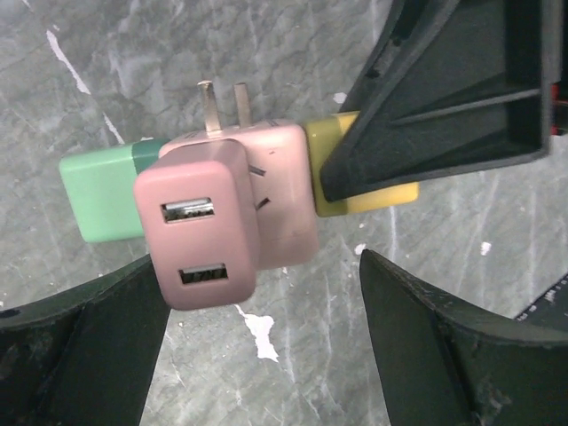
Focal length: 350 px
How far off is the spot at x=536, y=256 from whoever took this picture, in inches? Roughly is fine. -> 11 in
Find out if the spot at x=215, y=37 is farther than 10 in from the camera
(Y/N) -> N
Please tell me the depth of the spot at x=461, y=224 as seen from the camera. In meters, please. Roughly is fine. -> 0.25 m
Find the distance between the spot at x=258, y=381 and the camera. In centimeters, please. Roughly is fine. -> 22 cm
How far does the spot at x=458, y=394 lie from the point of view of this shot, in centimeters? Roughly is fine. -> 7 cm
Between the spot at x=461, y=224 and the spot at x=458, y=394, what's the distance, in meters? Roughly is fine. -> 0.20 m
